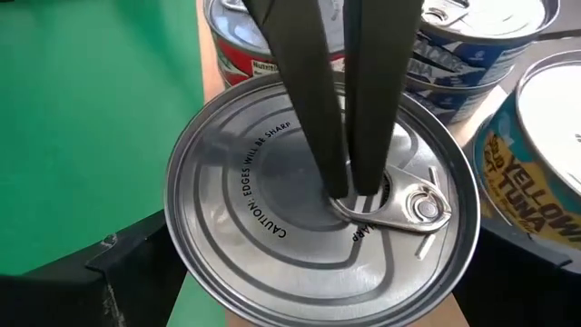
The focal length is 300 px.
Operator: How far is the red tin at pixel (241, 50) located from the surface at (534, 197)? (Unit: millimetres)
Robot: Approximately 124mm.
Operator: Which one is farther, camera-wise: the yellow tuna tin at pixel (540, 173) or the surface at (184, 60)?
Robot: The surface at (184, 60).
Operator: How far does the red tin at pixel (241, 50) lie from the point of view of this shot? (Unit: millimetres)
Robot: Approximately 130mm.
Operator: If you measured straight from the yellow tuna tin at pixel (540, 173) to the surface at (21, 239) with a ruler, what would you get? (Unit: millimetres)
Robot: Approximately 399mm.
